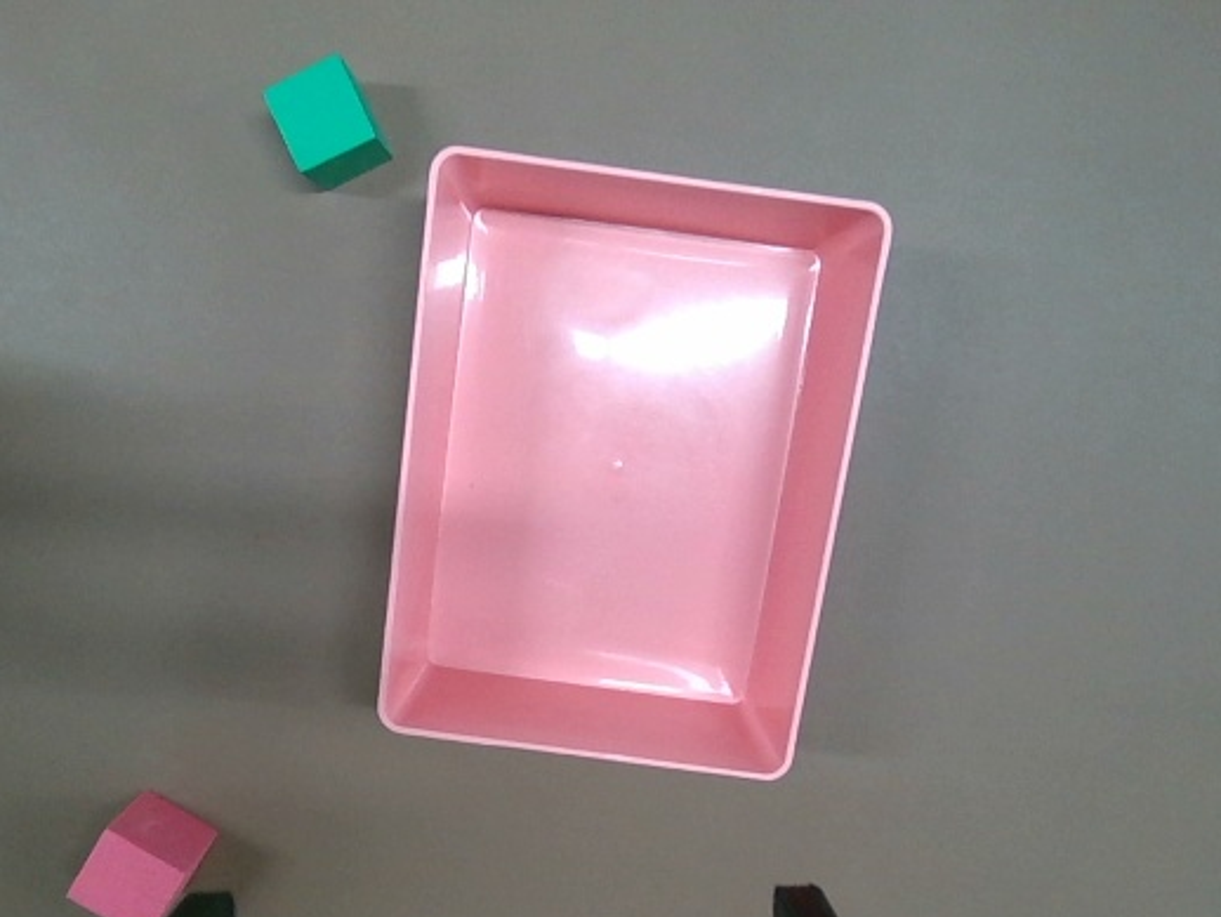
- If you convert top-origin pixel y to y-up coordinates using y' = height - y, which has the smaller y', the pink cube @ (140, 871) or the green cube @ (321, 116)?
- The pink cube.
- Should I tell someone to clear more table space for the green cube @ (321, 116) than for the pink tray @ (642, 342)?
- No.
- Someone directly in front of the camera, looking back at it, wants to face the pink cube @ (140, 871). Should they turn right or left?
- Right.
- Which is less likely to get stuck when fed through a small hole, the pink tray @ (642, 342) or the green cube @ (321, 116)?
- The green cube.
